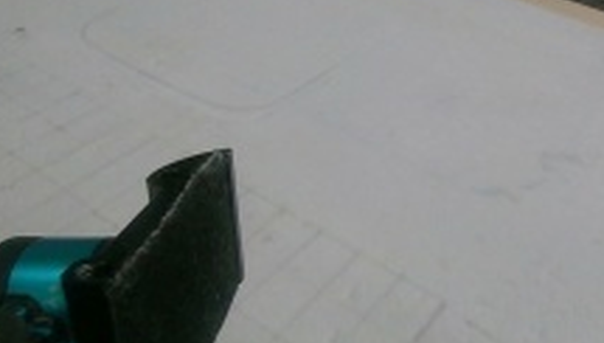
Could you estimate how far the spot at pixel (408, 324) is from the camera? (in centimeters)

21.5 centimeters

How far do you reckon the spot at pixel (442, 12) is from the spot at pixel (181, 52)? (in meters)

0.172 meters

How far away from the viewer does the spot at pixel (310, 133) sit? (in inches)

11.9 inches

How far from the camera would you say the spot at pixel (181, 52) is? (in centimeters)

36.0 centimeters

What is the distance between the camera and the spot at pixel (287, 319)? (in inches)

8.6 inches

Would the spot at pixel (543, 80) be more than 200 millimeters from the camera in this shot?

yes

